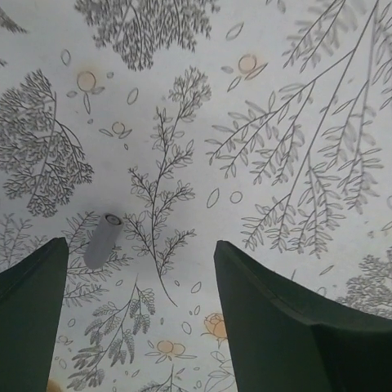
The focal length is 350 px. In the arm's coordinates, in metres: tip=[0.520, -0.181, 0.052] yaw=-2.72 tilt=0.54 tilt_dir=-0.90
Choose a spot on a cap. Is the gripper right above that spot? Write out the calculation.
Cap: pixel (102, 241)
Going straight down, the gripper lands at: (153, 211)
Error right in the picture ≈ -0.027 m
Error up in the picture ≈ -0.018 m
Picture right, in the arm's axes = (cos(yaw), sin(yaw)) = (cos(-2.72), sin(-2.72)) = (-0.912, -0.409)
Picture up, in the arm's axes = (-sin(yaw), cos(yaw)) = (0.409, -0.912)
Move = error right × picture right + error up × picture up = -0.027 × (-0.912, -0.409) + (-0.018) × (0.409, -0.912) = (0.017, 0.027) m
Target = tip + move = (0.520, -0.181) + (0.017, 0.027) = (0.537, -0.154) m
Distance to move = √(0.017² + 0.027²) = 0.032 m
Lined up (within 0.02 m)? 0.032 ≥ 0.02, so no
